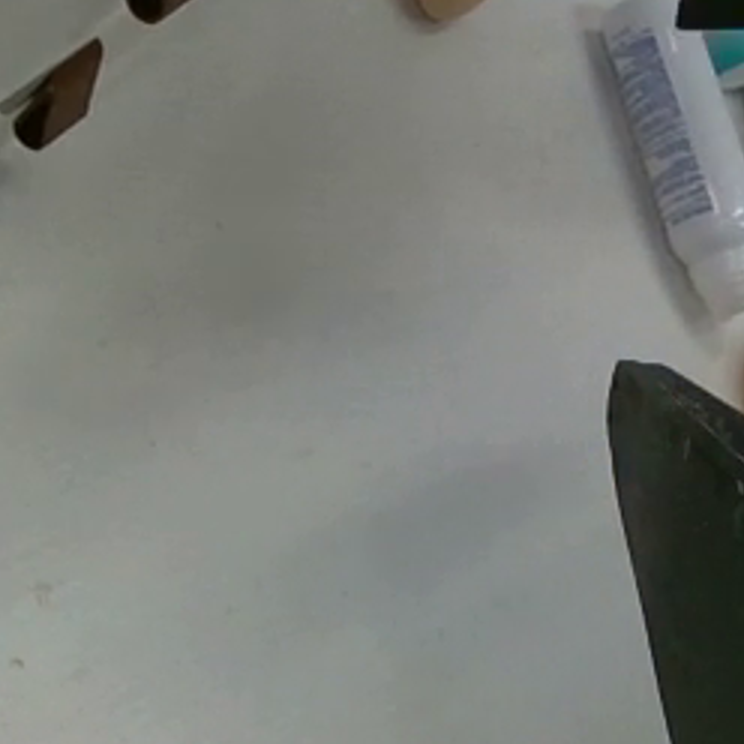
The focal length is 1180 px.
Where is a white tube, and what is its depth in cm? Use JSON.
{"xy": [679, 121], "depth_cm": 54.3}
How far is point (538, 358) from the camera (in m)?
0.478
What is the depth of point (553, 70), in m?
0.553
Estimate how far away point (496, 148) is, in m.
0.510
